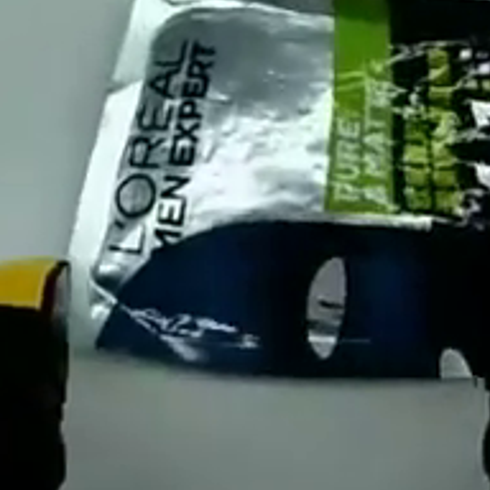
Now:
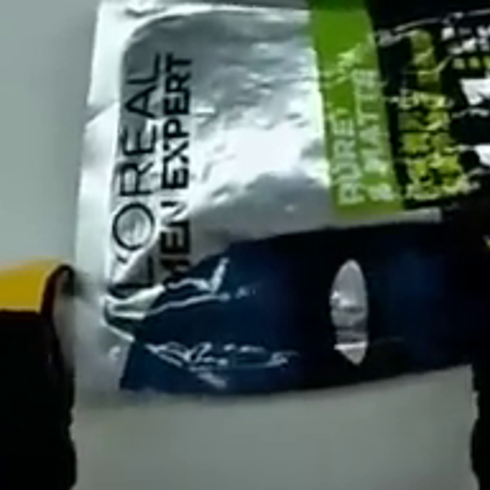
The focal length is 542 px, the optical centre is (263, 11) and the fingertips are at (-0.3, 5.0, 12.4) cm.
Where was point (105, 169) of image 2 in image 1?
[119, 141]
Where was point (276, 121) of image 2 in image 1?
[286, 115]
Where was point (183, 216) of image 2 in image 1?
[182, 191]
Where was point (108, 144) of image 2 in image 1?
[125, 118]
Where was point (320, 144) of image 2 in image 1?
[324, 141]
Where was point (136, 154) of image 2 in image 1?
[150, 129]
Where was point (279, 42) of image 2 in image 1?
[301, 44]
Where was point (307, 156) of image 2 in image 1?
[310, 151]
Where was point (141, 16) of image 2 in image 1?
[176, 5]
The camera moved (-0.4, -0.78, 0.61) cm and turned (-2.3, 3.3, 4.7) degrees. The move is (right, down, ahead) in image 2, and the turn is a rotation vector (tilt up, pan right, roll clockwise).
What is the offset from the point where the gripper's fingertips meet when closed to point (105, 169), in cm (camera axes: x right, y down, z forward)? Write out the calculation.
Same point in image 1: (119, 141)
Lens distortion: large, but it has little effect on this depth
With the camera's turn undone = (119, 141) rotated by (2.3, -3.3, -4.7) degrees = (97, 133)
Shift in y = 133 - 169 = -36 px
Pixels from centre = 133 - 11 = 122 px
Depth = (focal length × move down - pixels from centre × move ahead) / shift = (542 × (-0.78) - 122 × 0.61) / (-36) = (-422.76 - 74.42) / (-36) = -497.18 / (-36) = 13.8 cm
Right of the camera ≈ -4.3 cm
Down from the camera ≈ 4.3 cm
From the fingertips = (right, down, depth) - fingertips = (-4.3, 4.3, 13.8) - (-0.3, 5.0, 12.4) = (-4.0, -0.7, 1.4) cm
If I closed now, would that point be between the fingertips? maybe
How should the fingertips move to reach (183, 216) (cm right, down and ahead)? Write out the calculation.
Same point in image 1: (182, 191)
Lens distortion: large, but it has little effect on this depth
With the camera's turn undone = (182, 191) rotated by (2.3, -3.3, -4.7) degrees = (165, 176)
Shift in y = 176 - 216 = -40 px
Pixels from centre = 176 - 11 = 165 px
Depth = (focal length × move down - pixels from centre × move ahead) / shift = (542 × (-0.78) - 165 × 0.61) / (-40) = (-422.76 - 100.65) / (-40) = -523.41 / (-40) = 13.1 cm
Right of the camera ≈ -2.1 cm
Down from the camera ≈ 5.3 cm
From the fingertips = (right, down, depth) - fingertips = (-2.1, 5.3, 13.1) - (-0.3, 5.0, 12.4) = (-1.8, 0.3, 0.7) cm
If I closed now, would that point be between the fingertips? maybe
